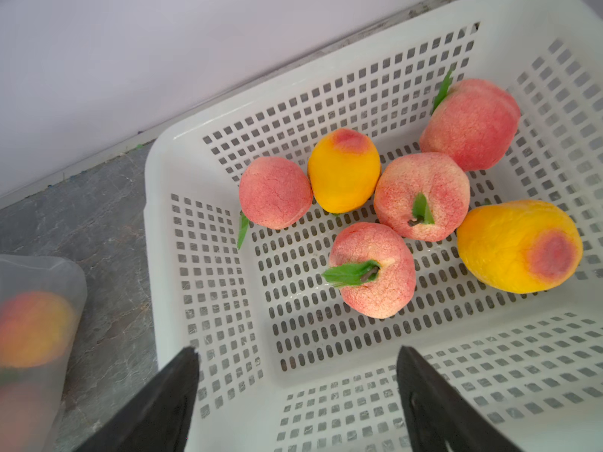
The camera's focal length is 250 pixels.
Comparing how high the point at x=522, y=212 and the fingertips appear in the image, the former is higher.
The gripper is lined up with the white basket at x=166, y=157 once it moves 114mm left and 35mm up.
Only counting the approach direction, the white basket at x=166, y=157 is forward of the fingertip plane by 157mm.
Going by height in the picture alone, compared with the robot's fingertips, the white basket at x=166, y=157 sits higher.
